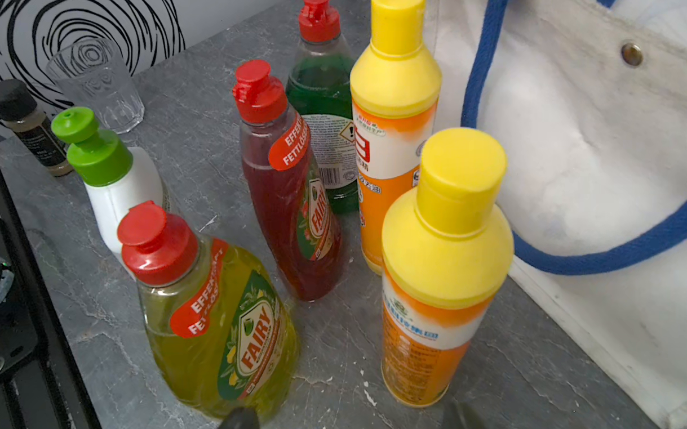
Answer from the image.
| depth at the point at (28, 414) | 12.7 inches |
| direct distance the point at (100, 140)–the point at (659, 392) | 16.3 inches |
| the point at (659, 392) z distance from camera | 10.9 inches |
| the point at (20, 190)/the point at (100, 140) closer to camera | the point at (100, 140) |
| the point at (629, 315) camera distance | 10.5 inches |
| the point at (8, 148)/the point at (90, 175) farther from lens | the point at (8, 148) |
| measured distance the point at (28, 414) to the point at (8, 148) | 14.4 inches |
